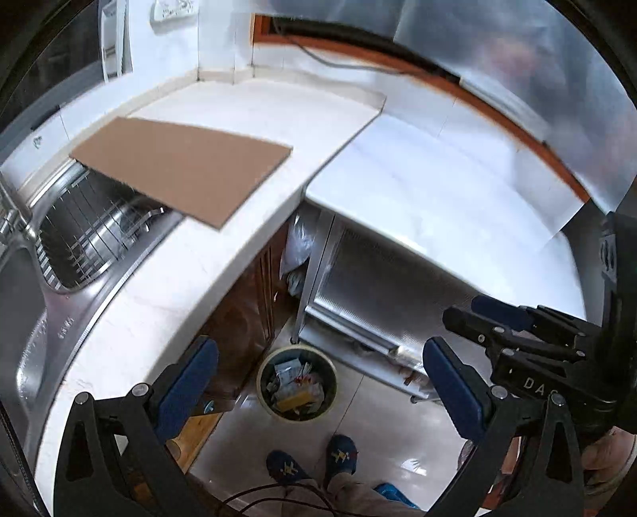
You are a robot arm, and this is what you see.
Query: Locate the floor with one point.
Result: (378, 430)
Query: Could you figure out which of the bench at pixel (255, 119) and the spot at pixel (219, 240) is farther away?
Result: The bench at pixel (255, 119)
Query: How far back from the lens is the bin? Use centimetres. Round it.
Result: Approx. 77 cm
